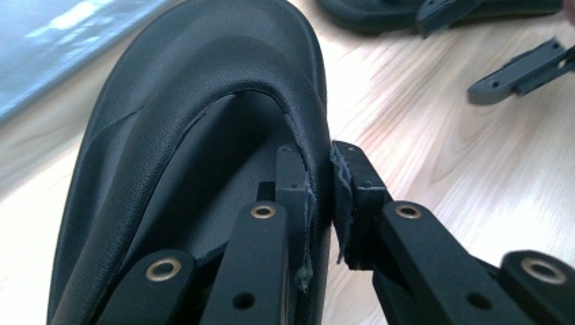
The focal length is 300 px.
**Question:** Depth check: which is nearer the camera, the spot at pixel (354, 295) or the spot at pixel (278, 75)?
**Answer:** spot at pixel (278, 75)

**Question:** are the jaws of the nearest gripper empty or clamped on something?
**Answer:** clamped on something

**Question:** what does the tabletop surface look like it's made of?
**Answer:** It looks like light wood or a wood-grain laminate.

**Question:** If I drew a straight line from the black slipper located at (204, 148) to the spot at pixel (278, 75), how long would it be, in millimetres?
**Answer:** 64

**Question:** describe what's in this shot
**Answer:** A gripper pinches the side edge of a black slipper-like shoe over a light wood-grain surface, with part of another dark shoe and another gripper's fingers at upper right.

**Question:** the black slipper located at (204, 148) further than 300mm from cam
**Answer:** no

